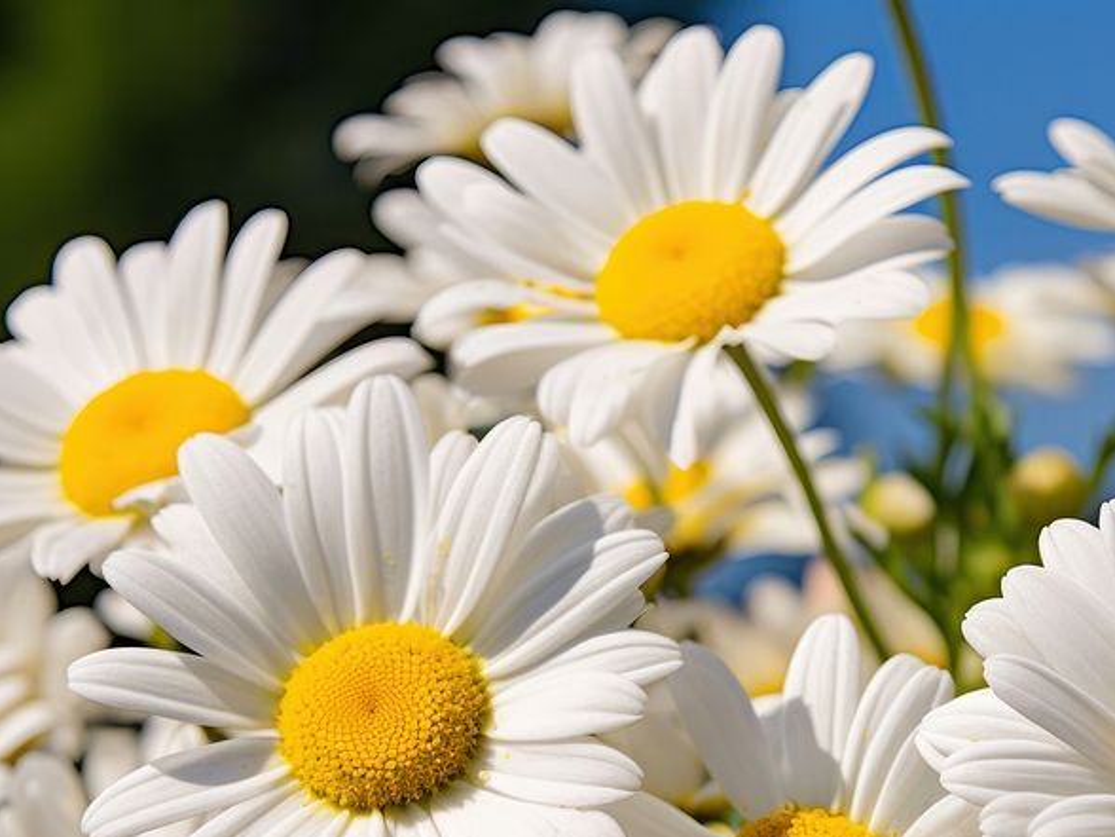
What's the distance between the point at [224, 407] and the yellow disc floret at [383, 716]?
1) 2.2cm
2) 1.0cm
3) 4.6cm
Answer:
3) 4.6cm
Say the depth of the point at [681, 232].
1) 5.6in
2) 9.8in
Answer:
2) 9.8in
